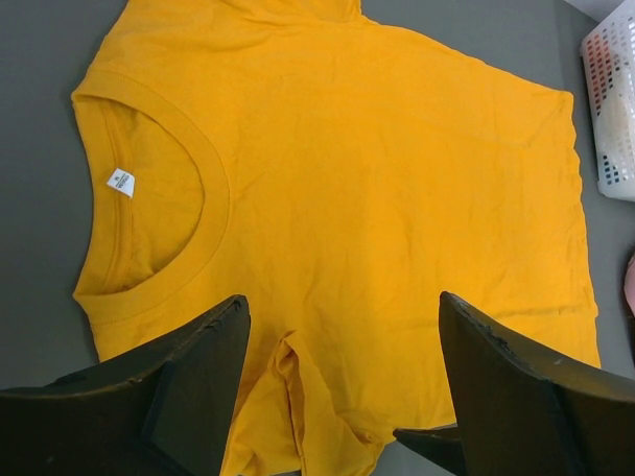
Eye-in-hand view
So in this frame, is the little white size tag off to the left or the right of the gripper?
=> left
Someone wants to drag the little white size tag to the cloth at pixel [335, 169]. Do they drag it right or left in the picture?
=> right
